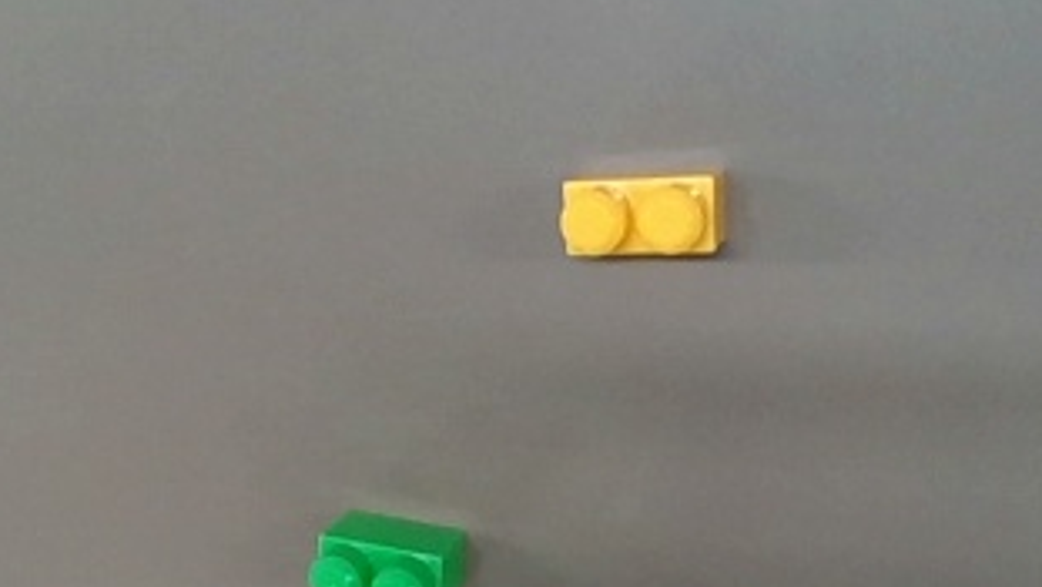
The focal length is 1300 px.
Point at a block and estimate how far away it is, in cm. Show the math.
Position in the image: (407, 565)
Opposite edges: (320, 552), (461, 580)
Size in pixels = sqrt((461 - 320)^2 + (580 - 552)^2) = 144 px
Physical size ≈ 6.8 cm
Depth = focal length * physical size / size in pixels = 1300 * 6.8 / 144 = 61.4 cm
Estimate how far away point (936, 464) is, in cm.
56.1
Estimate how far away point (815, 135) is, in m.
0.535
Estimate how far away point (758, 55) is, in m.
0.532
